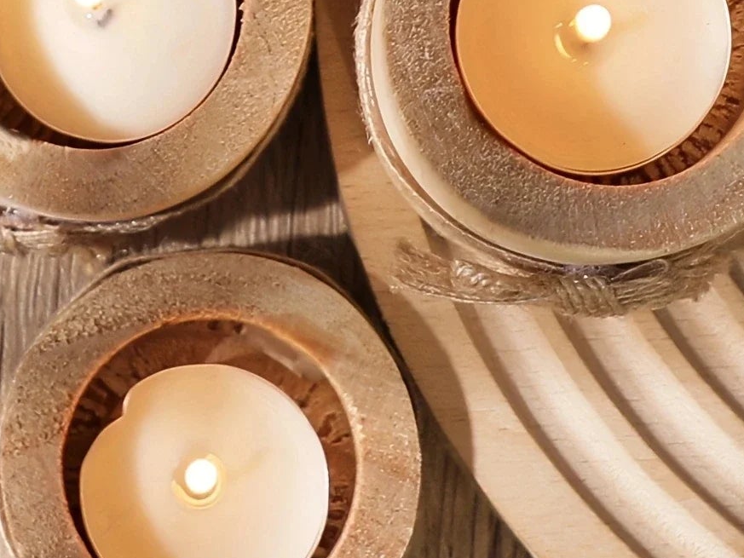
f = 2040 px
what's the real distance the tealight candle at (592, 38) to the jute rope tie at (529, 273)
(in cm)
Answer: ~3.5 centimetres
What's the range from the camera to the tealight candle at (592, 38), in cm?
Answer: ~28.7 centimetres
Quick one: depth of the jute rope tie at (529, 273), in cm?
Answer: ~28.0 centimetres
